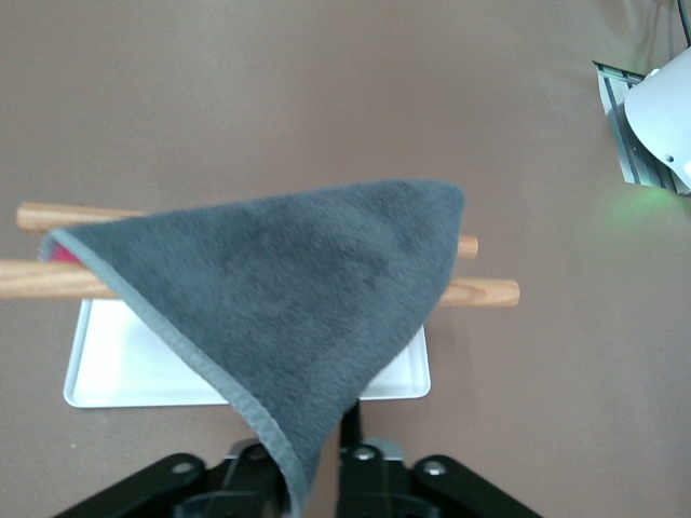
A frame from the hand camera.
1. The gripper tips — how far from the wooden rod at column 37, row 218?
roughly 131 millimetres
2. left or right of the gripper, the towel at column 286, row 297?
left
